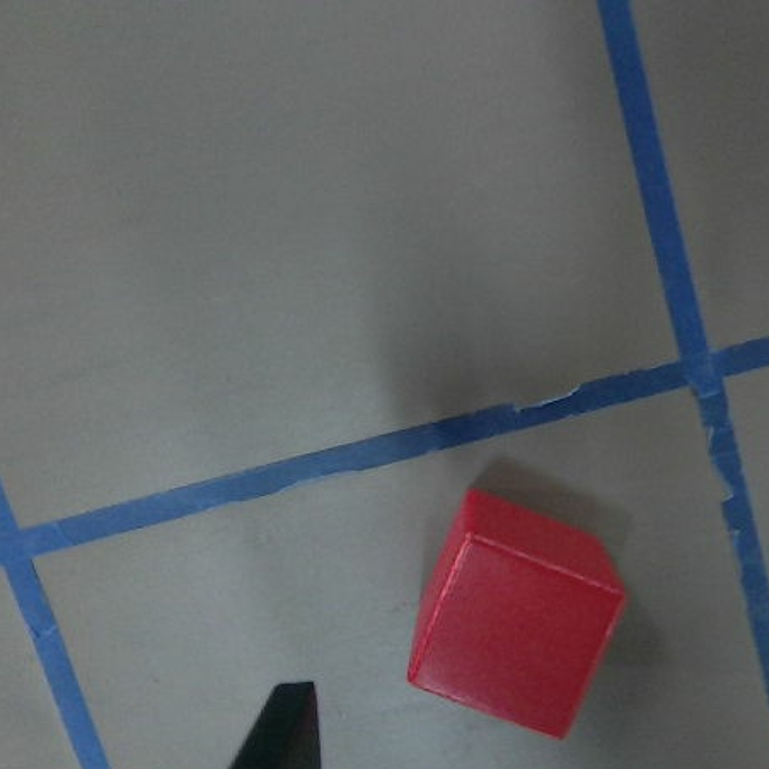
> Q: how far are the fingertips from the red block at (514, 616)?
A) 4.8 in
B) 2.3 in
B) 2.3 in
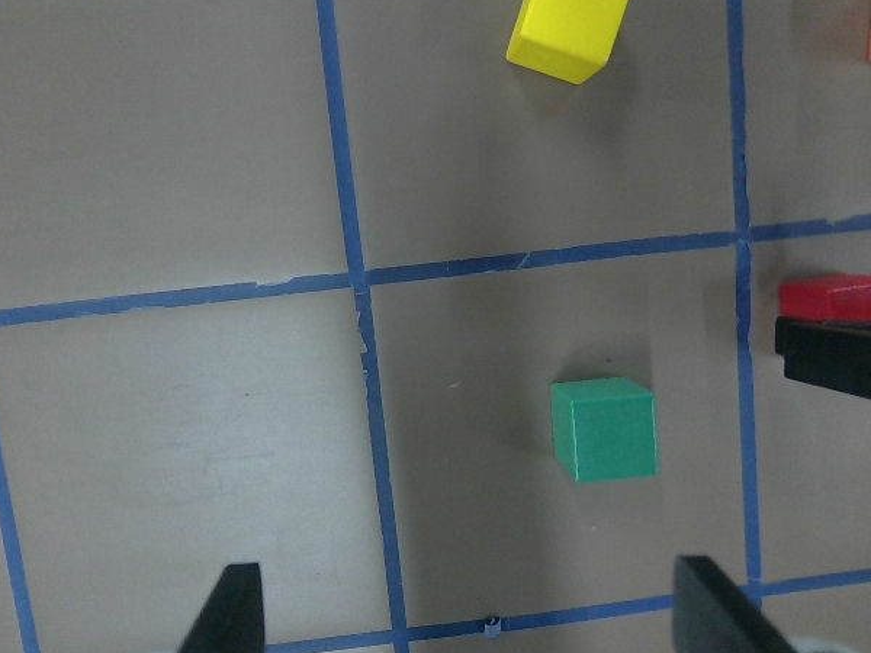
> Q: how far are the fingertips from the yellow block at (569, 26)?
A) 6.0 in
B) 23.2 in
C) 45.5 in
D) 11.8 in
D) 11.8 in
